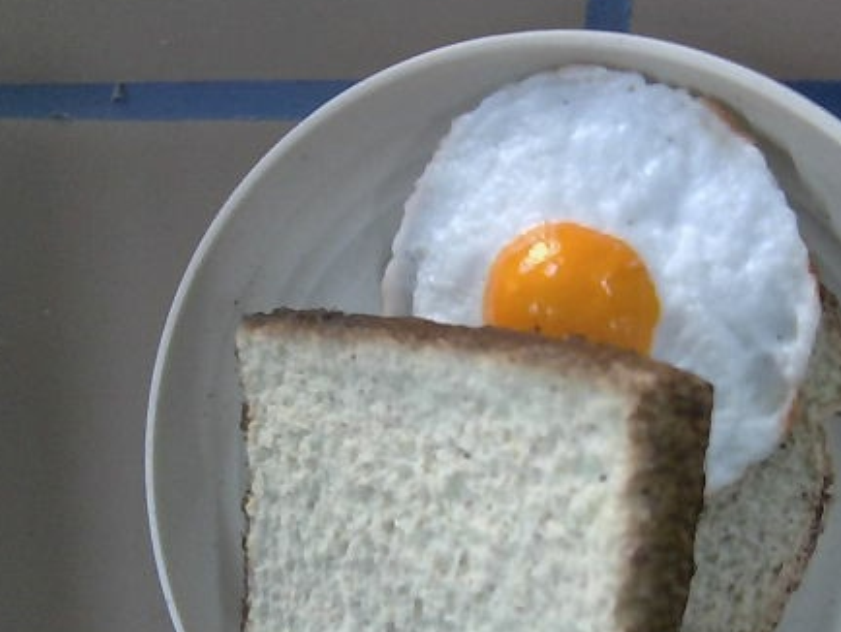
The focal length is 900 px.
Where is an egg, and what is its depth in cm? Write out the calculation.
Location: (572, 284)
Edges: (439, 147), (809, 350)
Size in pixels = √((809 − 439)² + (350 − 147)²) = 422 px
Actual size ≈ 8.7 cm
Depth = focal length × actual size ÷ size in pixels = 900 × 8.7 ÷ 422 = 18.6 cm
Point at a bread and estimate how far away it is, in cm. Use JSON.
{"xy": [454, 594], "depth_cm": 17.0}
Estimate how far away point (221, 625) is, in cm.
23.3
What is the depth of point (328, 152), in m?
0.200
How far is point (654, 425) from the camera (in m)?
0.145
